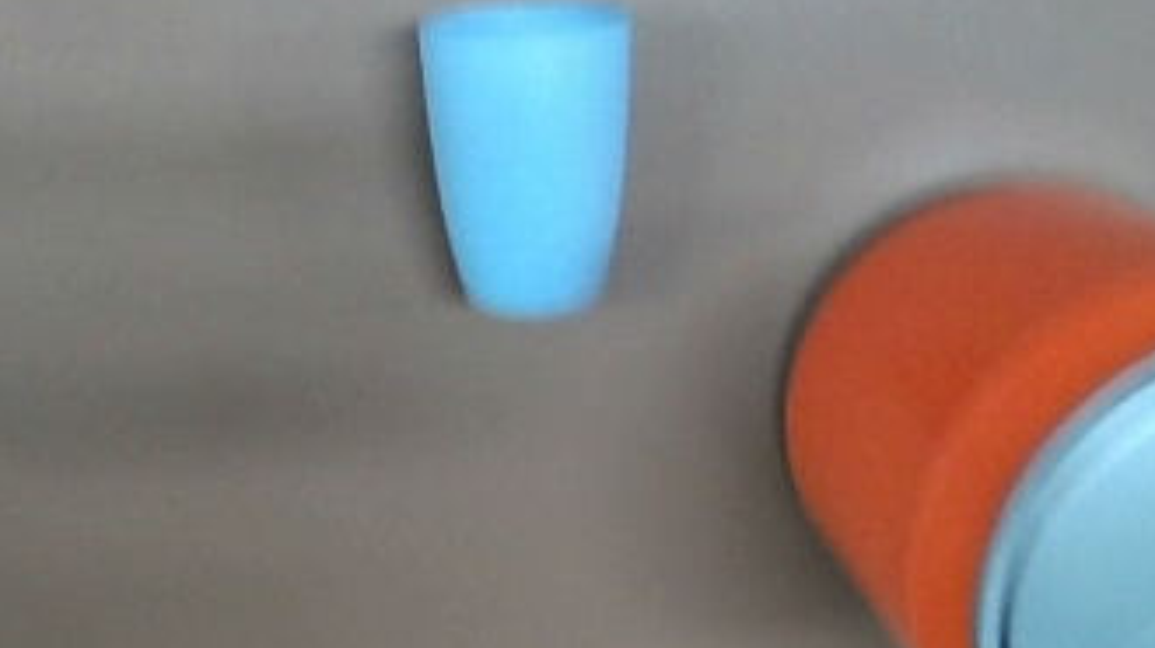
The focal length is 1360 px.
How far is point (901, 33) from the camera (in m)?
0.521
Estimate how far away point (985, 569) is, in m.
0.370
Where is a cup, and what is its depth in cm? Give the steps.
Location: (523, 71)
Endpoints: (435, 159), (624, 159)
Apparent size = 624 - 435 = 189 px
Physical size ≈ 6.7 cm
Depth = focal length × physical size / apparent size = 1360 × 6.7 / 189 = 48.2 cm
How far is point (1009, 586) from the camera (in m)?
0.368
